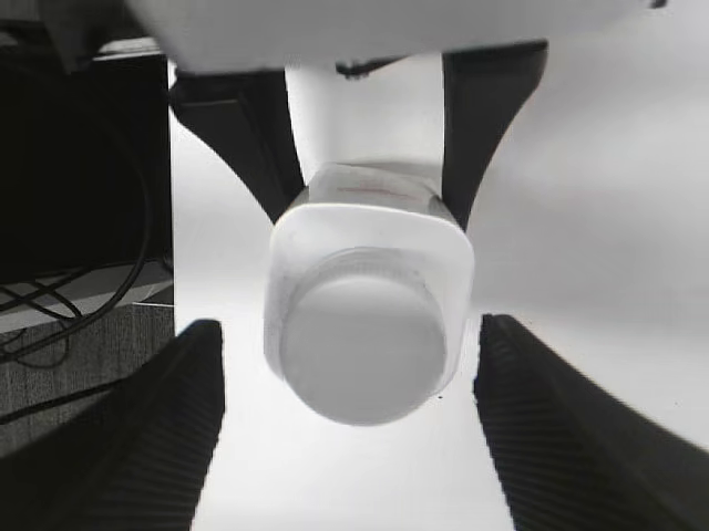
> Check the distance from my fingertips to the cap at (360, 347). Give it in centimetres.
0.3 cm
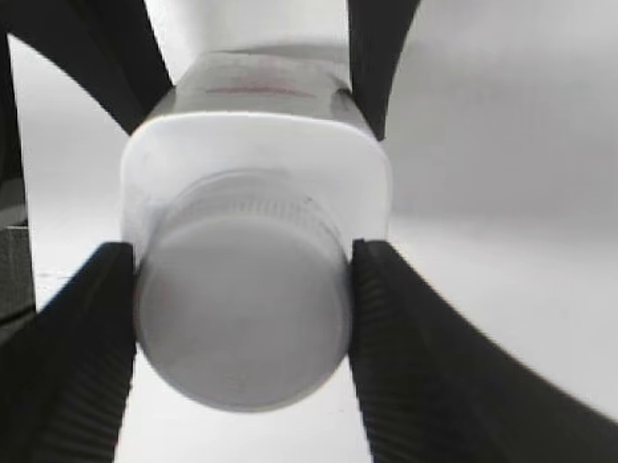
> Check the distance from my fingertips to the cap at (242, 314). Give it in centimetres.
1.1 cm
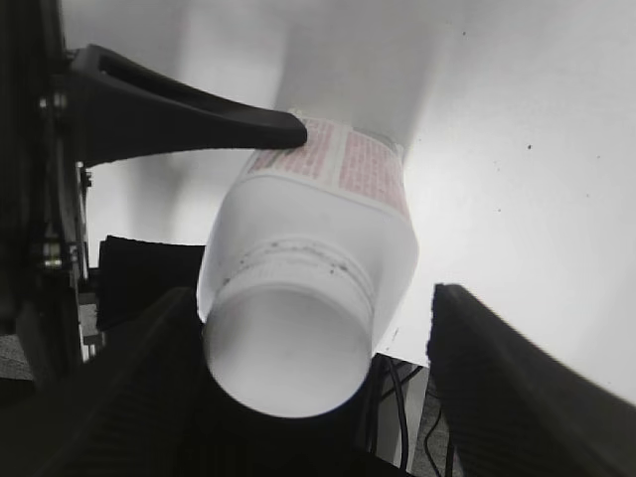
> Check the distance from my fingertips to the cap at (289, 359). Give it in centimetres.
1.3 cm
